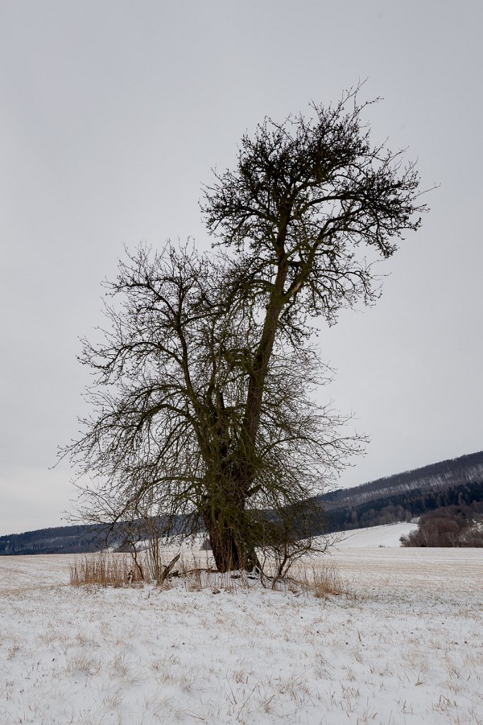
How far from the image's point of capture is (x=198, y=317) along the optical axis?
35.8 ft

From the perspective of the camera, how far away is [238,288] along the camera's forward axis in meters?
11.1

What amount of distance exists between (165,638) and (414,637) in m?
2.99

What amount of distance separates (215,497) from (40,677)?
6.01 metres

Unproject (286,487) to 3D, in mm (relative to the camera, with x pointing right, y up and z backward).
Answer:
(1014, -2842, -10086)

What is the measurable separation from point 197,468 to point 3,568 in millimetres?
31398

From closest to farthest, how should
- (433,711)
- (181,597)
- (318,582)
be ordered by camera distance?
(433,711), (181,597), (318,582)

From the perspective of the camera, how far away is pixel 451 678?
12.7ft

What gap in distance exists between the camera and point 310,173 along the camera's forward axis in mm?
11344

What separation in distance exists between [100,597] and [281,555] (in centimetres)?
406

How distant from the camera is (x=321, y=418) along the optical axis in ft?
34.3

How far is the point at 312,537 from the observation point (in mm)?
10109

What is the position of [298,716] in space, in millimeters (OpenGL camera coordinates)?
(415, -2598, -3252)

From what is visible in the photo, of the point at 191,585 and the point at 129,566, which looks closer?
the point at 191,585

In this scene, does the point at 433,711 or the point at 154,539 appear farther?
the point at 154,539

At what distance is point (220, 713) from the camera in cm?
329

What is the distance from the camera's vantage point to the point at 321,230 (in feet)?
38.1

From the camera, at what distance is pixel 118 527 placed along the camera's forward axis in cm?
1066

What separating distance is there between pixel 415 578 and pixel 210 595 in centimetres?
1707

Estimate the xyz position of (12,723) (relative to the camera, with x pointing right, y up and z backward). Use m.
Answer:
(-1.58, -2.49, -3.05)

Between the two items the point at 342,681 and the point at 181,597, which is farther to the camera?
the point at 181,597

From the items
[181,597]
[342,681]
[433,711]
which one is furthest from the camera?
[181,597]

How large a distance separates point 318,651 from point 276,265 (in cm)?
919
